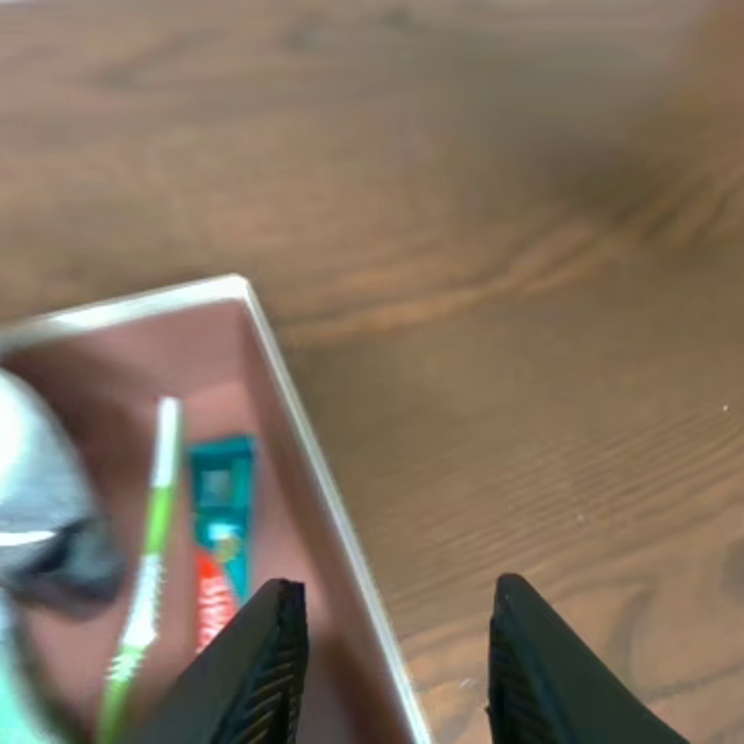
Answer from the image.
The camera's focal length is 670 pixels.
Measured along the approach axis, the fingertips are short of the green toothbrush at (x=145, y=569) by 0.161 meters.
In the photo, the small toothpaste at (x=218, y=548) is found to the left of the gripper.
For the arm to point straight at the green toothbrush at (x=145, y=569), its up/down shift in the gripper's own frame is 0.139 meters down.
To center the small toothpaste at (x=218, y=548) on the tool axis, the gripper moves 0.073 meters to the left and 0.131 meters down.
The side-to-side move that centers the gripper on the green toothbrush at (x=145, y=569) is 0.106 meters to the left.
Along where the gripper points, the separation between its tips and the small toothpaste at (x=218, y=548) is 0.165 meters.
